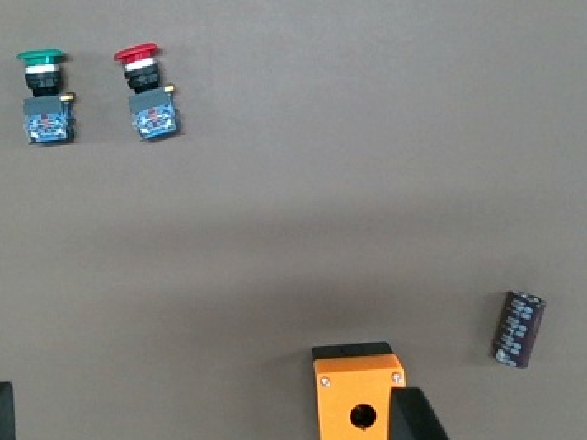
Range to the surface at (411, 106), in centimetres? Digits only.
56.1
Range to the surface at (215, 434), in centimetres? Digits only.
60.7
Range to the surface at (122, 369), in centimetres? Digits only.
59.2
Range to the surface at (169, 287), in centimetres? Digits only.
58.0
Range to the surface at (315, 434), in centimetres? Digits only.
61.1
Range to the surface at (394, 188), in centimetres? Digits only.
57.3
